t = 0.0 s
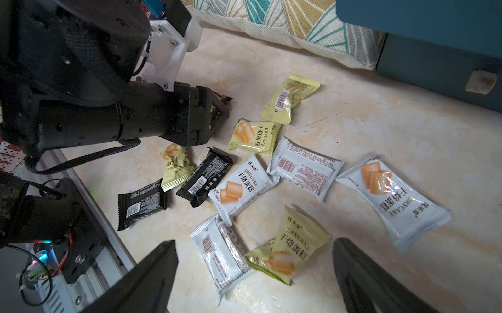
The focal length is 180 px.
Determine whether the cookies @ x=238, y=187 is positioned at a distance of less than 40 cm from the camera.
yes
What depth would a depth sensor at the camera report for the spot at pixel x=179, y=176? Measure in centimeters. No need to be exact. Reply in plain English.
Roughly 26 cm from the viewpoint.
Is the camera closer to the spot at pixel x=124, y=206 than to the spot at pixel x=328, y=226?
no
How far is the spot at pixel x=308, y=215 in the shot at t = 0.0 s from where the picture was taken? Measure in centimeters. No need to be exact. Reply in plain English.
It's 21 cm away.
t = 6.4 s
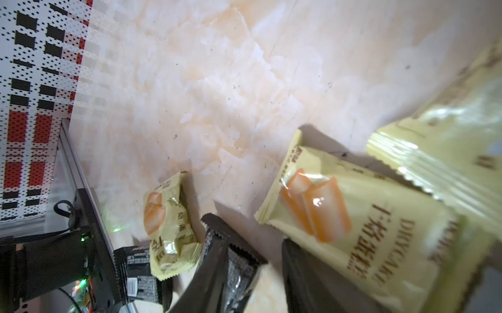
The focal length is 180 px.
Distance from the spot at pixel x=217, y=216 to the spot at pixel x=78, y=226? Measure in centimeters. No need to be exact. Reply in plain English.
That's roughly 31 cm.
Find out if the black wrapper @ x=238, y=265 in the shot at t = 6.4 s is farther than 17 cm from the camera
no
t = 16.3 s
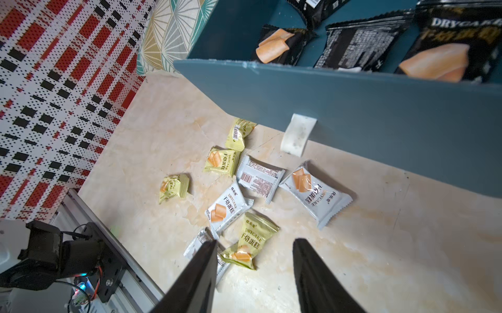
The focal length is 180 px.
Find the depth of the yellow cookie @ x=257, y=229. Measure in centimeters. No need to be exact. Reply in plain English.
The camera is 25 cm from the yellow cookie @ x=257, y=229.
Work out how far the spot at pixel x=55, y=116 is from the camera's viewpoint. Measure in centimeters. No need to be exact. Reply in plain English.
Looks like 51 cm.
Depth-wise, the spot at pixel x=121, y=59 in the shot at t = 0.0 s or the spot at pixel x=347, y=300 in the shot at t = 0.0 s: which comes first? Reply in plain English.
I'd say the spot at pixel x=347, y=300 in the shot at t = 0.0 s.
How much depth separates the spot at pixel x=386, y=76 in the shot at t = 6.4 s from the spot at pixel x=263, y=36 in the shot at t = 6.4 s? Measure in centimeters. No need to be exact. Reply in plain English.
Something like 4 cm.
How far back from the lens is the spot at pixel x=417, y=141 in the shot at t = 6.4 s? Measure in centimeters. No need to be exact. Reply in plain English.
It's about 6 cm away.
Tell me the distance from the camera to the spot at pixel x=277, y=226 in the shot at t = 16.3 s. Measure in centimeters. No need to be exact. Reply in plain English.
The camera is 26 cm from the spot at pixel x=277, y=226 in the shot at t = 16.3 s.
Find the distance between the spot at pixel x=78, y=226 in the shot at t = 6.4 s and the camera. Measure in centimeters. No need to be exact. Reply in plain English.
The depth is 29 cm.
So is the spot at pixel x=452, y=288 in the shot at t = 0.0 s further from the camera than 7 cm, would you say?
yes
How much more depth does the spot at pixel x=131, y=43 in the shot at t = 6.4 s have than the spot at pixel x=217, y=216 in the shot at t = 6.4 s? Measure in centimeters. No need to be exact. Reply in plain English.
Around 9 cm, I think.
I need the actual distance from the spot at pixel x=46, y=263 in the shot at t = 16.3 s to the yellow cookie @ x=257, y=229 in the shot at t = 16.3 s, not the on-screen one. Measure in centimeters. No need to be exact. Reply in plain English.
Estimated: 36 cm.
